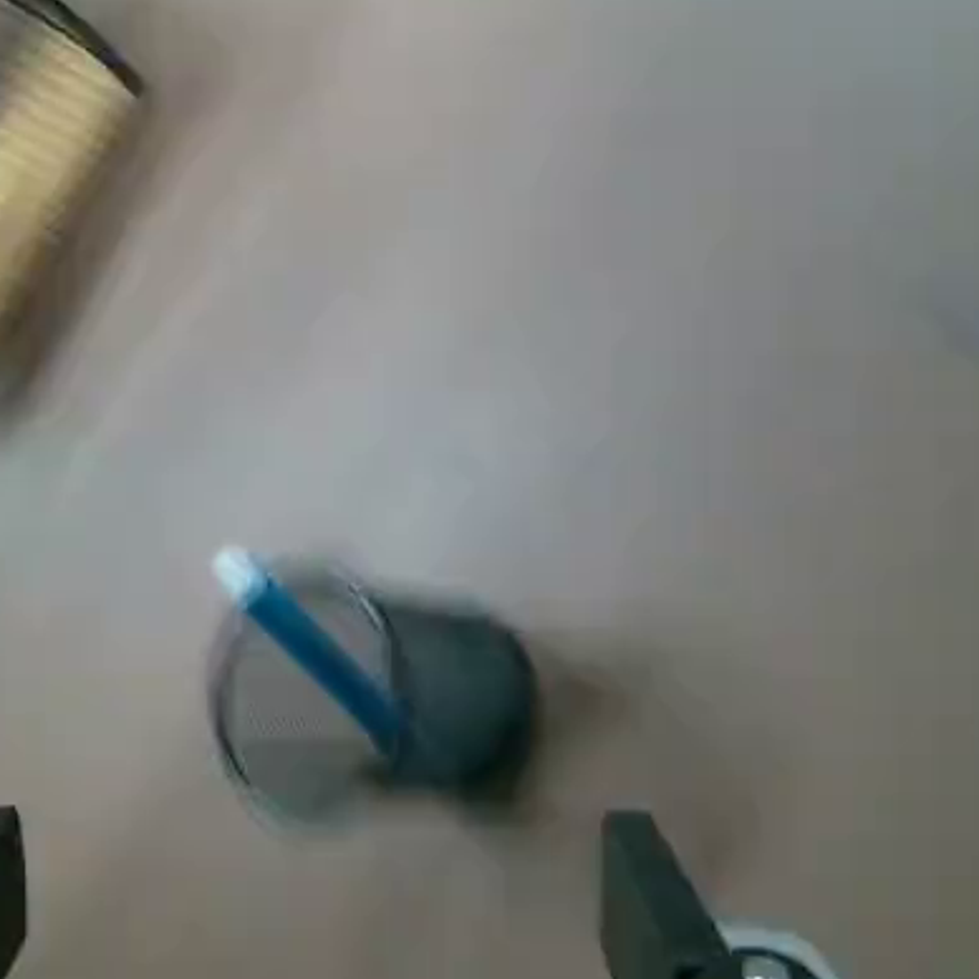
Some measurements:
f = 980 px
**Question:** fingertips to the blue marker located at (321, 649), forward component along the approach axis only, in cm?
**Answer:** 17.6 cm.

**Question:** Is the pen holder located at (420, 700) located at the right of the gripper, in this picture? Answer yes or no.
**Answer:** Yes.

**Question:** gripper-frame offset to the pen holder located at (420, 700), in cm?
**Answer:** Right by 2.5 cm, then down by 5.0 cm, then forward by 19.5 cm.

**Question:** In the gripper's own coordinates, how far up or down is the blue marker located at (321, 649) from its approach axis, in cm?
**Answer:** Down by 2.5 cm.

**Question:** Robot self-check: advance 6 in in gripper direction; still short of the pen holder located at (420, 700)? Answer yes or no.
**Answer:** Yes.

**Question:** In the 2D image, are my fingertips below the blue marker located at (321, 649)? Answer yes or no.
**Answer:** Yes.

